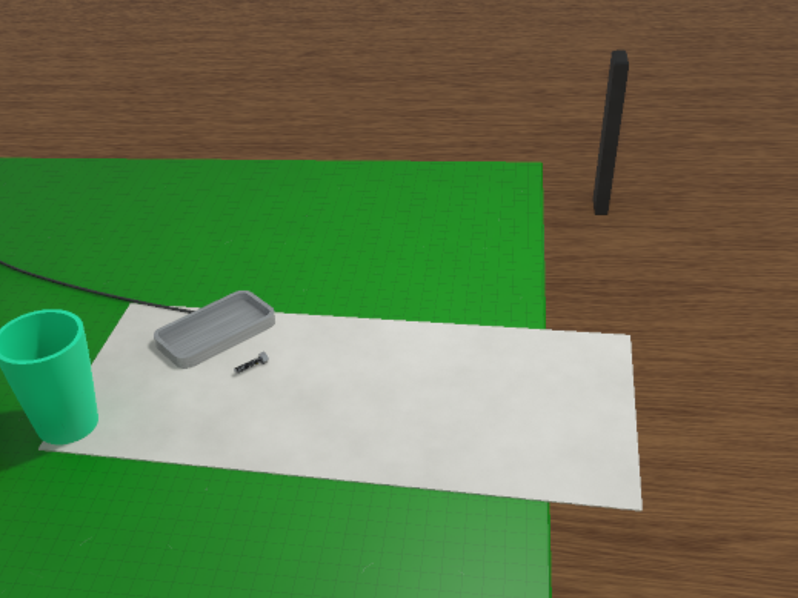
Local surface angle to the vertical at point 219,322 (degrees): 90
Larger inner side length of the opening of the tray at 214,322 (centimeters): 10.0
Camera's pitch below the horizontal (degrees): 35
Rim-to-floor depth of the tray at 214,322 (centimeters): 0.8
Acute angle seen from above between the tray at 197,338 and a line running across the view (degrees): 42
